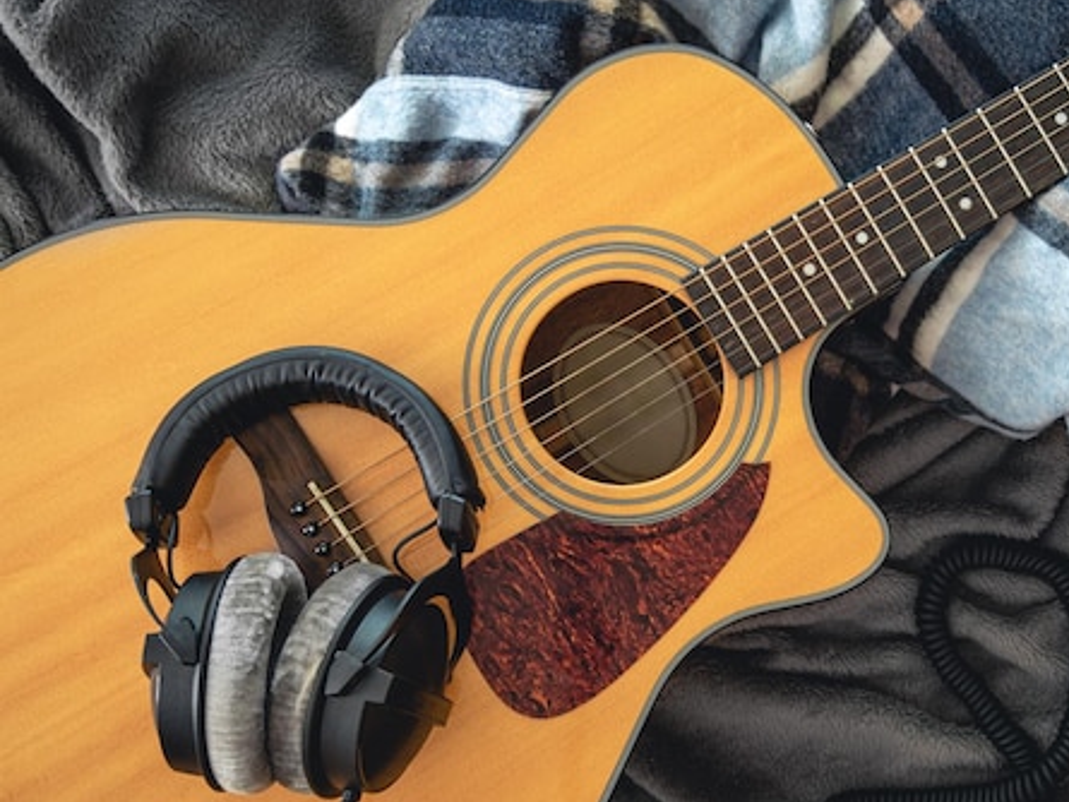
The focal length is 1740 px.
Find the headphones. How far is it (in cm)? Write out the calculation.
Location: (279, 632)
Endpoints: (299, 791), (303, 349)
Span in the image = √((303 − 299)² + (791 − 349)²) = 442 px
Physical span ≈ 19.1 cm
Distance from the camera = focal length × physical span / span in the image = 1740 × 19.1 / 442 = 75.2 cm
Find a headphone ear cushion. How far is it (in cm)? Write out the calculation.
Location: (246, 666)
Endpoints: (227, 791), (265, 553)
Span in the image = √((265 − 227)² + (791 − 553)²) = 241 px
Physical span ≈ 10.3 cm
Distance from the camera = focal length × physical span / span in the image = 1740 × 10.3 / 241 = 74.4 cm
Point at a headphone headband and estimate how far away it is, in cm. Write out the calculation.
Location: (299, 387)
Endpoints: (154, 435), (457, 435)
Span in the image = 457 − 154 = 303 px
Physical span ≈ 14.0 cm
Distance from the camera = focal length × physical span / span in the image = 1740 × 14.0 / 303 = 80.4 cm
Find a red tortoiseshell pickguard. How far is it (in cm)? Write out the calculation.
Location: (596, 594)
Endpoints: (476, 663), (765, 493)
Span in the image = √((765 − 476)² + (663 − 493)²) = 335 px
Physical span ≈ 16.2 cm
Distance from the camera = focal length × physical span / span in the image = 1740 × 16.2 / 335 = 84.1 cm
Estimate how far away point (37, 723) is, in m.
0.804
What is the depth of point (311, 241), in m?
0.841
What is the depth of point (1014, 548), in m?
0.999
